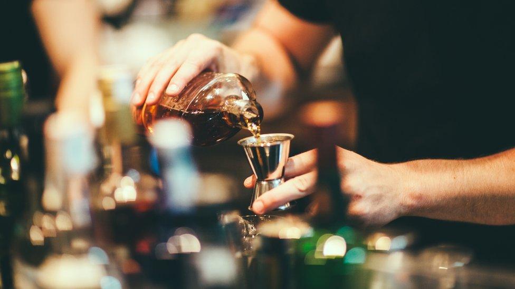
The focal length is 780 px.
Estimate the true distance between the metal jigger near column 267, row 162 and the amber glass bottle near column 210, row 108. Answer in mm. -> 165 millimeters
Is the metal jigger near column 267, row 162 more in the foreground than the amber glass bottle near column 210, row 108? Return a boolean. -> true
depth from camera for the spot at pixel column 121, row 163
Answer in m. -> 0.955 meters
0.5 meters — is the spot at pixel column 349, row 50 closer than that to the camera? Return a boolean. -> false
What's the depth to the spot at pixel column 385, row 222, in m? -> 0.977 meters
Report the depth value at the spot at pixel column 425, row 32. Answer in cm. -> 120.8 centimeters
